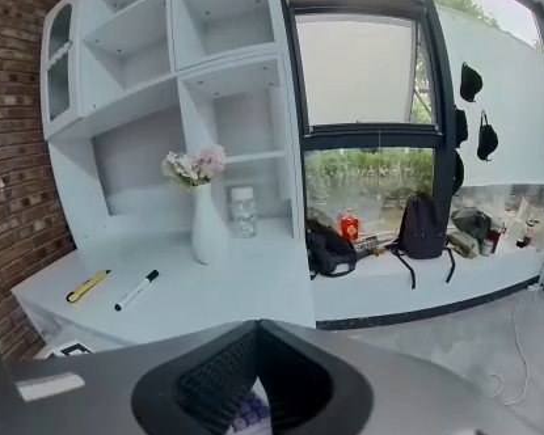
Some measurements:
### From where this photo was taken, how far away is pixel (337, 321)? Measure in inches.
40.0in

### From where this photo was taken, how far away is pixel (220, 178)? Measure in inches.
27.4in

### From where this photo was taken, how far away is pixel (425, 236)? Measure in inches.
38.2in

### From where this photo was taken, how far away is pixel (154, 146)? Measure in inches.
31.5in

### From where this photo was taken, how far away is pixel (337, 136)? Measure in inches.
39.7in

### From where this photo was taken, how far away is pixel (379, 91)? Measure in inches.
42.6in

